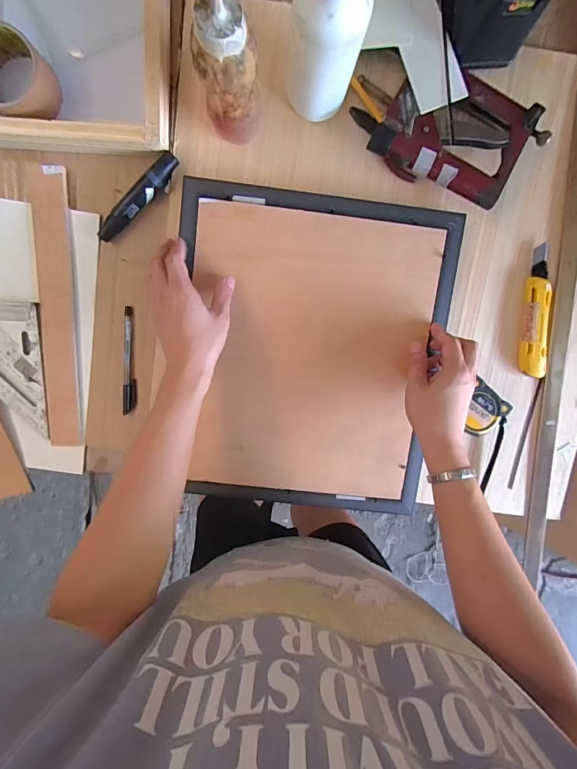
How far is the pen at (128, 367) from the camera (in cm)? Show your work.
Edge pixels: (128, 306), (127, 415)
Physical size parallel to the image plane ≈ 14.5 cm
Size in pixels = √((128 - 127)² + (415 - 306)²) = 109 px
Focal length ≈ 370 px
Depth = focal length × physical size / size in pixels = 370 × 14.5 / 109 = 49.2 cm
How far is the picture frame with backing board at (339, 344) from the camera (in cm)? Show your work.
Edge pixels: (320, 195), (320, 505)
Physical size parallel to the image plane ≈ 39.9 cm
Size in pixels = 505 - 195 = 310 px
Depth = focal length × physical size / size in pixels = 370 × 39.9 / 310 = 47.6 cm
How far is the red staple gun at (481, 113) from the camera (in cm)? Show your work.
Edge pixels: (402, 84), (543, 145)
Physical size parallel to the image plane ≈ 18.2 cm
Size in pixels = √((543 - 402)² + (145 - 84)²) = 154 px
Depth = focal length × physical size / size in pixels = 370 × 18.2 / 154 = 43.7 cm
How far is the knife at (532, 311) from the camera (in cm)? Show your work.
Edge pixels: (540, 244), (530, 377)
Physical size parallel to the image plane ≈ 17.4 cm
Size in pixels = √((540 - 530)² + (377 - 244)²) = 133 px
Depth = focal length × physical size / size in pixels = 370 × 17.4 / 133 = 48.4 cm
